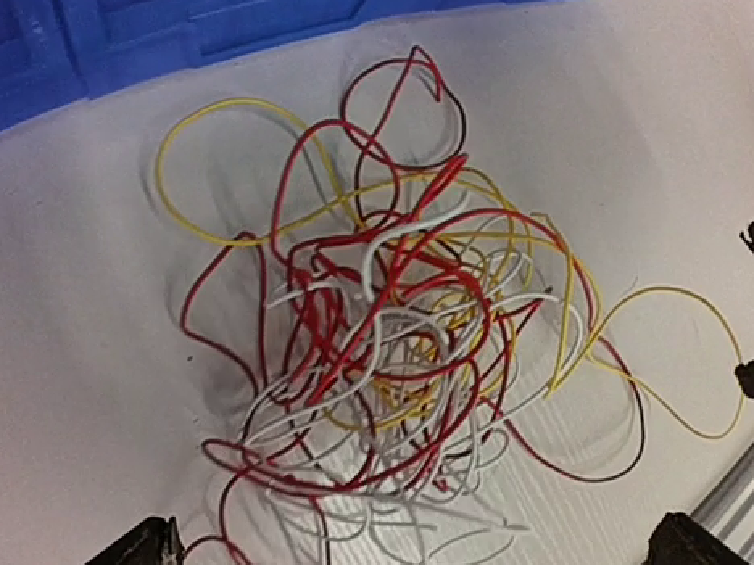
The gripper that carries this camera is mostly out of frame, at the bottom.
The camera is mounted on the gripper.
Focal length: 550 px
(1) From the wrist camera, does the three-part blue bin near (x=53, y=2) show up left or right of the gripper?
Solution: Left, judging by the image.
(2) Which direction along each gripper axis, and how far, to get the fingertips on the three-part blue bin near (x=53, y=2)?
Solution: The gripper should go 104 millimeters to the left, 107 millimeters up and 80 millimeters forward.
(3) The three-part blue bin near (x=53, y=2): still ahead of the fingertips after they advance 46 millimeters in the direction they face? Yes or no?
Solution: Yes
